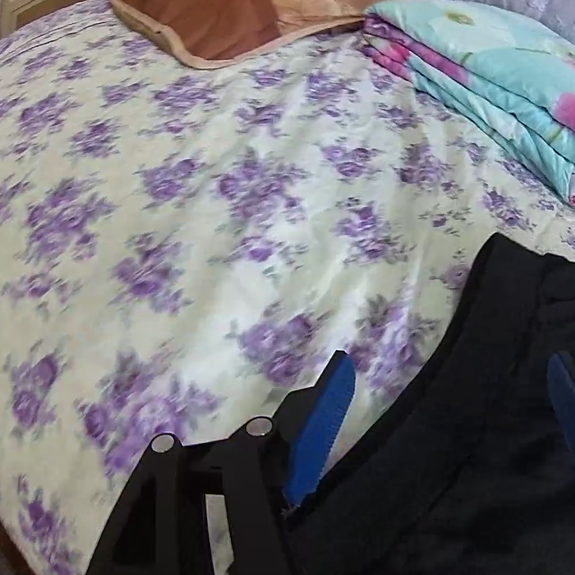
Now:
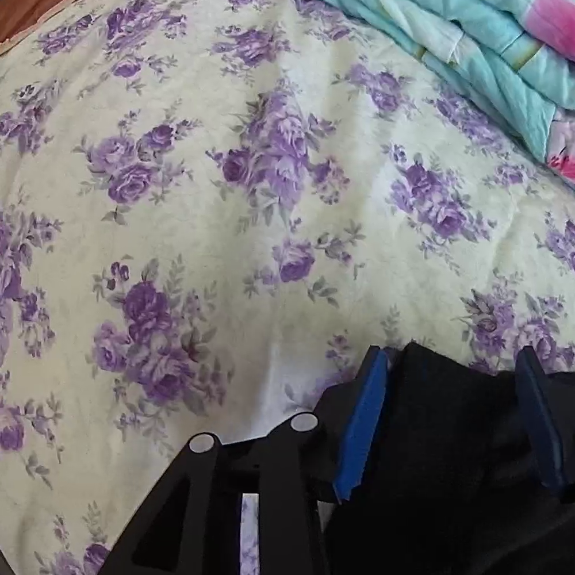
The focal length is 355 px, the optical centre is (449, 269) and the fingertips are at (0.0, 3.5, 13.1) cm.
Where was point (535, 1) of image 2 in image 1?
[558, 99]
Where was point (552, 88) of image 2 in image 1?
[571, 153]
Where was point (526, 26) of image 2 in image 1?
[554, 115]
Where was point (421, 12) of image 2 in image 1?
[492, 107]
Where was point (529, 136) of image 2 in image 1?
[558, 184]
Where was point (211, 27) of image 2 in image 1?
[370, 101]
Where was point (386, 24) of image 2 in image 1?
[471, 114]
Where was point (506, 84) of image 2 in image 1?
[543, 152]
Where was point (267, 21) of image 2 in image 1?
[403, 103]
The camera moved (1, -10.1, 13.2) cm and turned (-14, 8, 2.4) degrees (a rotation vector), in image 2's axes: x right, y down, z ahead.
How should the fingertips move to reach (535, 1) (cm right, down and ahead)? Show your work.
Match in image 1: (558, 99)
Lens distortion: too large to triangulate
Estimated depth ≈ 18.4 cm
Right of the camera ≈ 5.7 cm
Down from the camera ≈ -18.1 cm
From the fingertips = (right, down, depth) - fingertips = (5.7, -18.1, 18.4) - (0.0, 3.5, 13.1) = (5.7, -21.6, 5.3) cm
Is that point where the fingertips would close? no
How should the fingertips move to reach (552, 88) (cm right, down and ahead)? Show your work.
Match in image 1: (571, 153)
Lens distortion: too large to triangulate
Estimated depth ≈ 21.9 cm
Right of the camera ≈ 7.2 cm
Down from the camera ≈ -12.8 cm
From the fingertips = (right, down, depth) - fingertips = (7.2, -12.8, 21.9) - (0.0, 3.5, 13.1) = (7.2, -16.3, 8.8) cm
Is that point where the fingertips would close? no
